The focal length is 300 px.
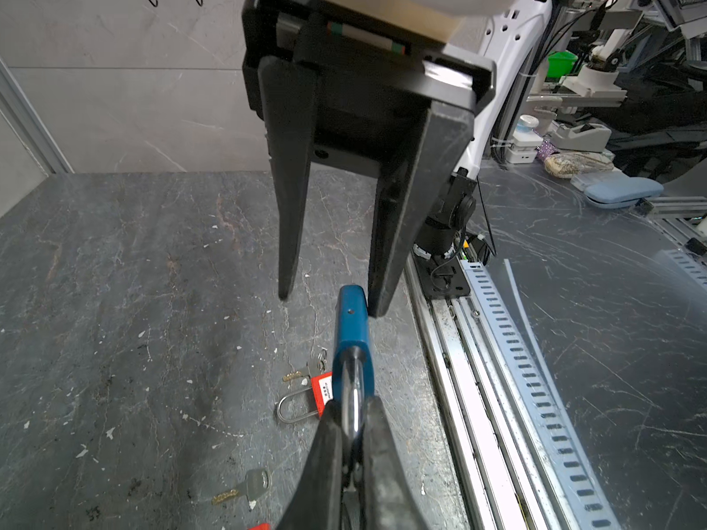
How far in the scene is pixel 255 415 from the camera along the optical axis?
1.094ft

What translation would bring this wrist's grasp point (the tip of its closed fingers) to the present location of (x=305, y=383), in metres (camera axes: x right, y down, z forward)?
(-0.056, 0.083, 0.262)

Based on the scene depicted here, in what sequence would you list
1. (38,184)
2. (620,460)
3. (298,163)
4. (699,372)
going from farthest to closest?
1. (38,184)
2. (699,372)
3. (620,460)
4. (298,163)

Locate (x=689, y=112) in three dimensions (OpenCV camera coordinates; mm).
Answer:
(1270, -537, 1093)

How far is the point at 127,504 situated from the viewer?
281 mm

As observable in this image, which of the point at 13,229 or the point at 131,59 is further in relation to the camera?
the point at 131,59

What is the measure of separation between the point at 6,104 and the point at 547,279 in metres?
1.031

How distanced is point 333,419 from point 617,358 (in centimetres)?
46.8

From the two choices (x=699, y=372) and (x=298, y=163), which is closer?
(x=298, y=163)

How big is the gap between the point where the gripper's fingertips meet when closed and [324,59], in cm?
11.3

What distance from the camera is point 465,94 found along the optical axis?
0.108 metres

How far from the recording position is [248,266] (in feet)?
1.572

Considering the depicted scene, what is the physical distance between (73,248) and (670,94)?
6.110ft

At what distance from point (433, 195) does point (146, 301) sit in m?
0.459

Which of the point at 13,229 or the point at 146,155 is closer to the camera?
the point at 13,229

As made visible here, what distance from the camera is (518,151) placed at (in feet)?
2.318

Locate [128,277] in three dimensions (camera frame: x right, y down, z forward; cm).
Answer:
(-34.3, 1.6, 45.5)

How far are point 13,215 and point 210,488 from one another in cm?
61.2

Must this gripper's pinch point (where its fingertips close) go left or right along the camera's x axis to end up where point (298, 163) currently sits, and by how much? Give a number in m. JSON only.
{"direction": "left", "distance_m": 0.019}

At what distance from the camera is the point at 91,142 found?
2.145ft

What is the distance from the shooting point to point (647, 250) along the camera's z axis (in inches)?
20.76

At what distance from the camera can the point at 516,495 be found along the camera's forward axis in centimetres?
30.0

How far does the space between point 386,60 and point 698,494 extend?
1.536ft

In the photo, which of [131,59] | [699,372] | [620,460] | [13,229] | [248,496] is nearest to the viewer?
[248,496]

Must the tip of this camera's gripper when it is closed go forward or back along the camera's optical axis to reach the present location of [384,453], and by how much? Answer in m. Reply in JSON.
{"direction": "back", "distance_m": 0.023}

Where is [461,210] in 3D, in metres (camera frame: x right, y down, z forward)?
(0.148, -0.072, 0.406)

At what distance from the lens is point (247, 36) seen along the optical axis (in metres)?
0.108
